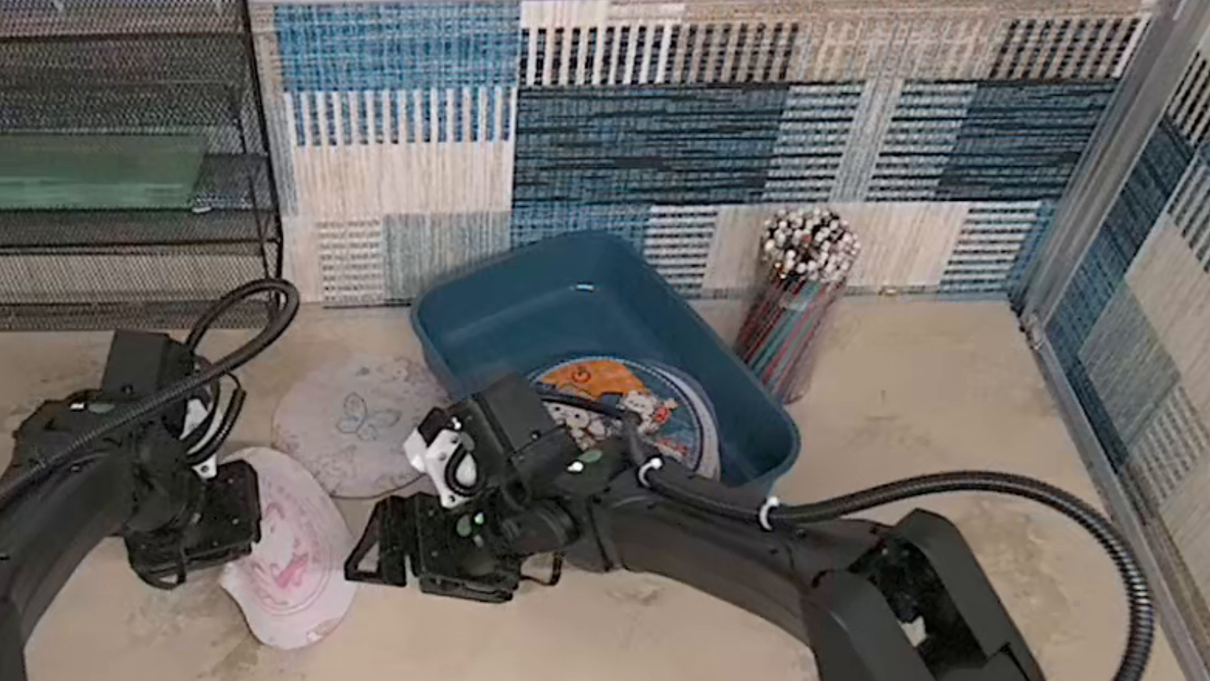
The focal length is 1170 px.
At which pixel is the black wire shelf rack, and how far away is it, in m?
(56, 164), 0.992 m
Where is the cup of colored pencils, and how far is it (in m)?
(808, 251), 1.024 m
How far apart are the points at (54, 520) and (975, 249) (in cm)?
101.0
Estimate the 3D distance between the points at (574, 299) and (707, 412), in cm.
19.9
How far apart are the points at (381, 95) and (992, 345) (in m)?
0.681
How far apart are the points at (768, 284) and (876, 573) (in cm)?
49.9
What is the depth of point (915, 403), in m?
1.151
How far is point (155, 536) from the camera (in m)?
0.822
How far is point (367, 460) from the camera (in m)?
1.115
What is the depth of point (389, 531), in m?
0.873
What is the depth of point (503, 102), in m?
1.093
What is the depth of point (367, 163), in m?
1.138
